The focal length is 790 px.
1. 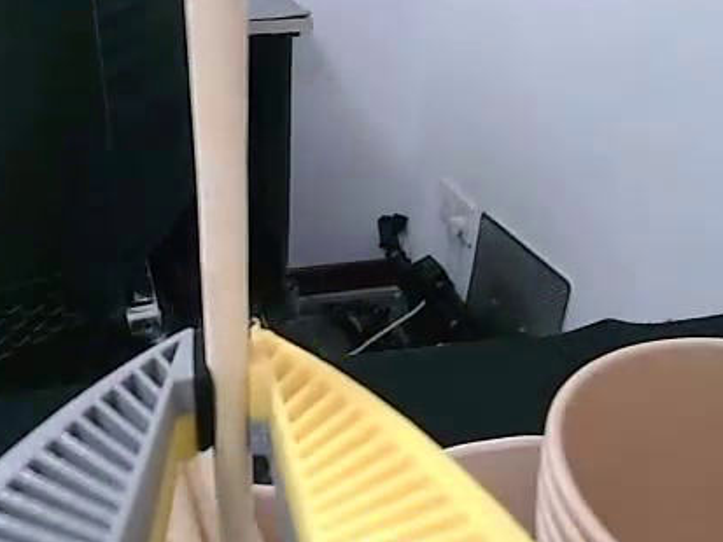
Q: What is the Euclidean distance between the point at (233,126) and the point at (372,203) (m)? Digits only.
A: 1.65
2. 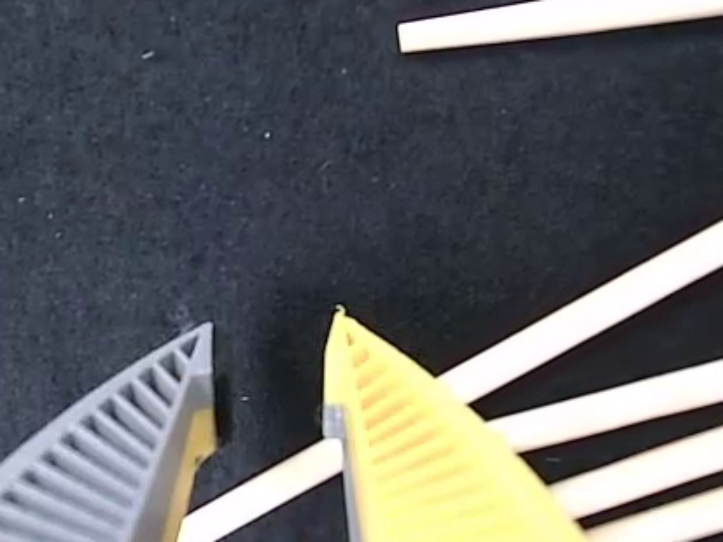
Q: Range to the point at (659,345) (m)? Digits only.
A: 0.13
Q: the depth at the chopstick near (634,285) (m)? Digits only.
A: 0.13
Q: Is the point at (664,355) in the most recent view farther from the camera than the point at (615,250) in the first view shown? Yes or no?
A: no
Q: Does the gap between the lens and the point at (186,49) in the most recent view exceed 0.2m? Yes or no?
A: no
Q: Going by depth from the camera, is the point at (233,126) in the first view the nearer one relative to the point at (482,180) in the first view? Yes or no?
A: yes
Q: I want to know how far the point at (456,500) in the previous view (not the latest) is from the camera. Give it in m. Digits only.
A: 0.09
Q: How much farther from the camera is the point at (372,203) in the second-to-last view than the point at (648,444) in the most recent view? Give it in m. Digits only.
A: 1.62
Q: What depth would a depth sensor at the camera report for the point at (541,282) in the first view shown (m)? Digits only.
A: 1.34
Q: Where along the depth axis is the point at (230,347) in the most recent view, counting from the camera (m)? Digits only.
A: 0.14
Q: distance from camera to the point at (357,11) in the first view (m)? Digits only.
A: 1.55
